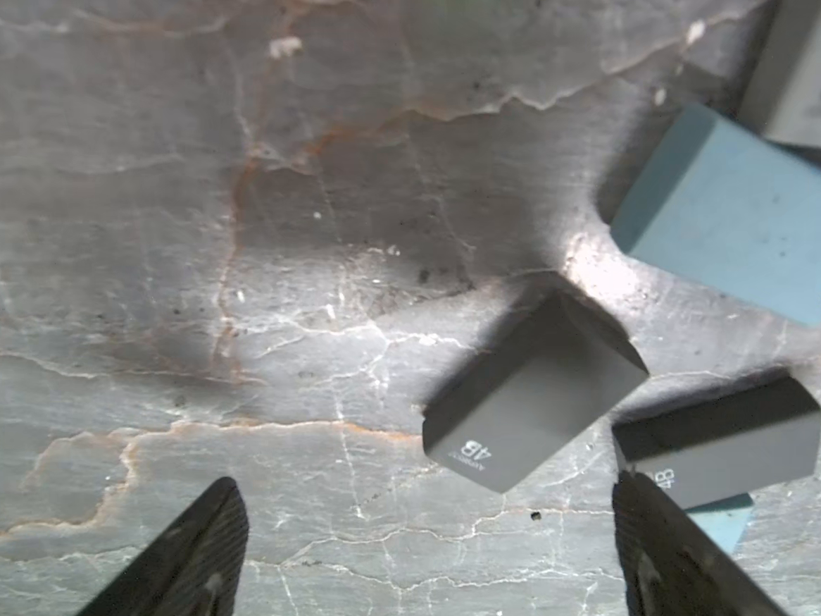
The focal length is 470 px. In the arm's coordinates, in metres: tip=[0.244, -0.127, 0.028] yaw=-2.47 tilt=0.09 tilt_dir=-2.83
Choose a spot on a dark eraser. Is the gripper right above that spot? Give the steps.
Dark eraser: at (532, 402)
Going straight down, the gripper lands at: (427, 464)
Gap right in the picture ≈ 0.021 m
Gap up in the picture ≈ 0.017 m
Picture right, in the arm's axes = (cos(yaw), sin(yaw)) = (cos(-2.47), sin(-2.47)) = (-0.783, -0.622)
Picture up, in the arm's axes = (-sin(yaw), cos(yaw)) = (0.622, -0.783)
Move = gap right · picture right + gap up · picture up = 0.021 · (-0.783, -0.622) + 0.017 · (0.622, -0.783) = (-0.006, -0.026) m
New position = tip + move = (0.244, -0.127) + (-0.006, -0.026) = (0.238, -0.153) m
Distance to move = √((-0.006)² + (-0.026)²) = 0.027 m
Lined up (within 0.02 m)? 0.027 ≥ 0.02, so no
